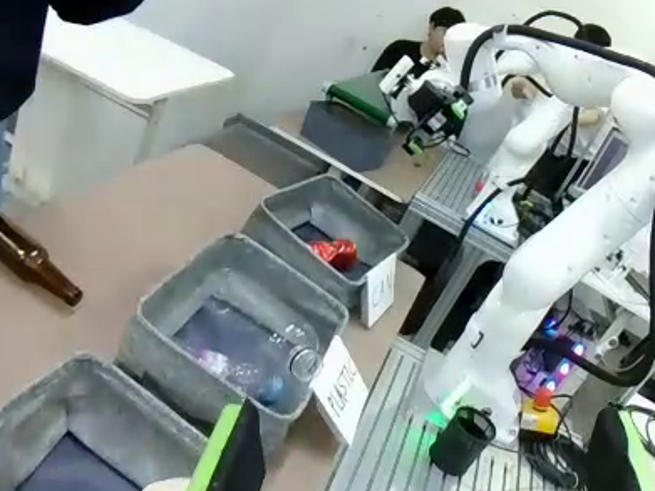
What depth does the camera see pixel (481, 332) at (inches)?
42.2 in
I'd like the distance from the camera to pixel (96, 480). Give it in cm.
56.6 cm
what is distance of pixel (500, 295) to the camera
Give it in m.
1.061 m
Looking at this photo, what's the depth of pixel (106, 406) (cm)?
59.2 cm
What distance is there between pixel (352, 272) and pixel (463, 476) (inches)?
17.2 in
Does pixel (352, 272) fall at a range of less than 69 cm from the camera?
No
